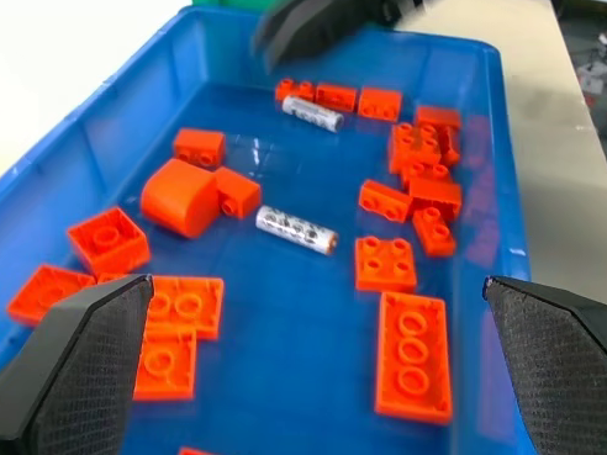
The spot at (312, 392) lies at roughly 207 millimetres from the camera.
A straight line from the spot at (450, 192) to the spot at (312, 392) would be 146 millimetres long.
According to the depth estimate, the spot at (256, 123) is 351 millimetres from the camera.
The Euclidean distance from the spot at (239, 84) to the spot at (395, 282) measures 222 millimetres.
